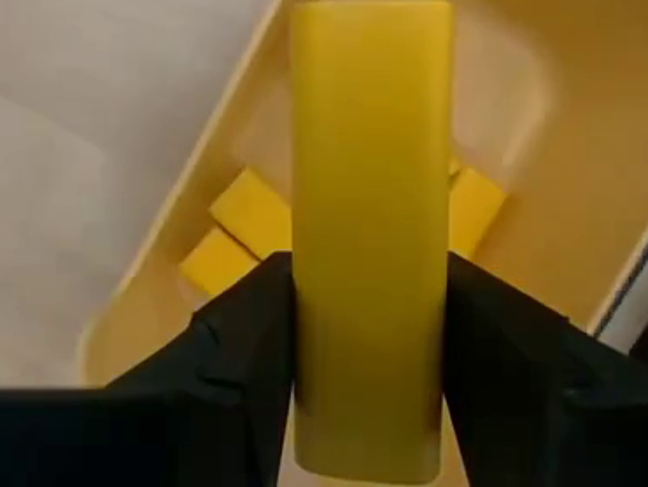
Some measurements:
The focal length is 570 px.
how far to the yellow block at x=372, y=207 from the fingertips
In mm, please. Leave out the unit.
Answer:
28
